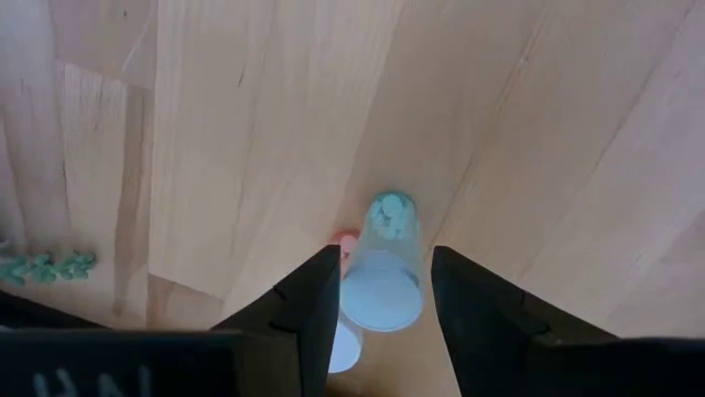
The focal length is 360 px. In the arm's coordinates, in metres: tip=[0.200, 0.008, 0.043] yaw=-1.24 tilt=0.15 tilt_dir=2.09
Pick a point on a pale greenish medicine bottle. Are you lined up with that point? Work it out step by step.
Pale greenish medicine bottle: pixel (380, 287)
Where the gripper would land: (388, 264)
Offset right in the image ≈ -0.003 m
Offset up in the image ≈ -0.004 m
Image right, in the arm's axes = (cos(yaw), sin(yaw)) = (cos(-1.24), sin(-1.24)) = (0.325, -0.946)
Image up, in the arm's axes = (-sin(yaw), cos(yaw)) = (0.946, 0.325)
Move = offset right · image right + offset up · image up = -0.003 · (0.325, -0.946) + (-0.004) · (0.946, 0.325) = (-0.005, 0.002) m
Target = tip + move = (0.200, 0.008) + (-0.005, 0.002) = (0.195, 0.010) m
Length of the move = √((-0.005)² + 0.002²) = 0.005 m
Lined up (within 0.02 m)? 0.005 < 0.02, so yes
